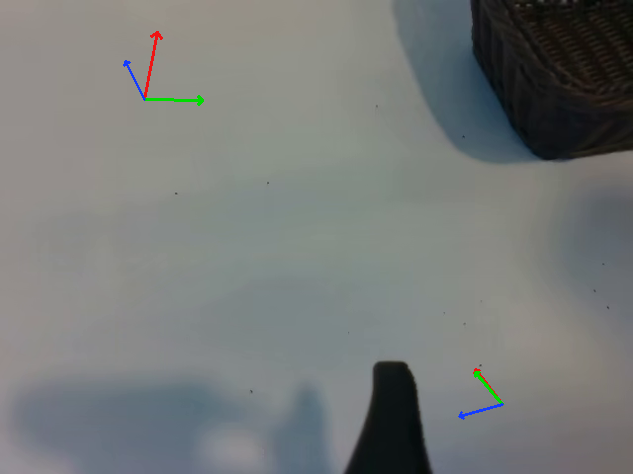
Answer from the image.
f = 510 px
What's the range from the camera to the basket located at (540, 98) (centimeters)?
~29.1cm
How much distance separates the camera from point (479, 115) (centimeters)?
~33.4cm
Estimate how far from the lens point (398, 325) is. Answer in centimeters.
~26.2cm
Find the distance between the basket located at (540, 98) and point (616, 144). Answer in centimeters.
~6.1cm
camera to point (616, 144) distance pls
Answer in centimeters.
~31.0cm
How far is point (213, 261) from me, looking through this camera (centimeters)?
~27.9cm
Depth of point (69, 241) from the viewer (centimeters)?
~28.3cm
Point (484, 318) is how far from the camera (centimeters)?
~26.5cm
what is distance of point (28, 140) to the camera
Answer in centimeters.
~31.8cm
